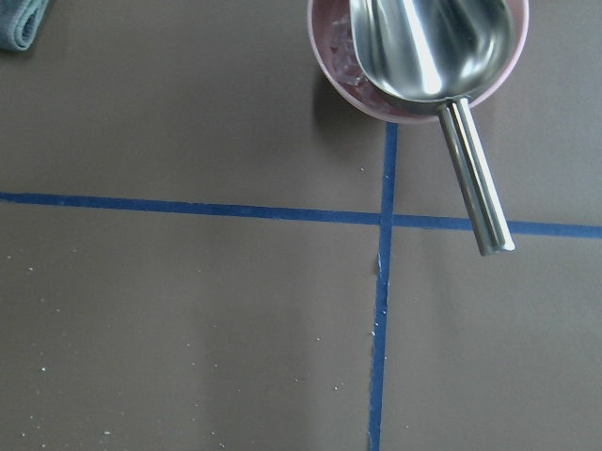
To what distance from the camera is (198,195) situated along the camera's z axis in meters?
0.381

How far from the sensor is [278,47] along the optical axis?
379mm

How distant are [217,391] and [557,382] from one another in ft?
0.918

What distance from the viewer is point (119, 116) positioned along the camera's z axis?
39.0cm

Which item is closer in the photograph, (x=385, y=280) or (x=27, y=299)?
(x=385, y=280)

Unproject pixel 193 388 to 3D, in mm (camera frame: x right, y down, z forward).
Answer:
(-94, 142, 376)

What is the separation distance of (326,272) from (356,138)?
117 millimetres

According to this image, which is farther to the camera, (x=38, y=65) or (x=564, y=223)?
(x=38, y=65)

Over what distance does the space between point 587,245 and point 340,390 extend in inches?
9.21

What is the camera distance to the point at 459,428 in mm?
355

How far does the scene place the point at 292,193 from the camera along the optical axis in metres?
0.374

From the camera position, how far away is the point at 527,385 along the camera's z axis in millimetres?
351

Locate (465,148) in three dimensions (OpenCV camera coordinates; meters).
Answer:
(0.097, -0.045, 0.260)

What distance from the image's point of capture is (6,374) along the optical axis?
39.2cm

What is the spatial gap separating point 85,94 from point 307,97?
202 millimetres

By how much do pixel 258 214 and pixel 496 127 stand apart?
21.2cm

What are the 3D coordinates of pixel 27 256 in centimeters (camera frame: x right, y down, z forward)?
(-24.9, 2.9, 39.4)

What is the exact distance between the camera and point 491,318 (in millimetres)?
356

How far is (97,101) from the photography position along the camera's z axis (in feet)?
1.286

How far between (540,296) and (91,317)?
0.383 meters
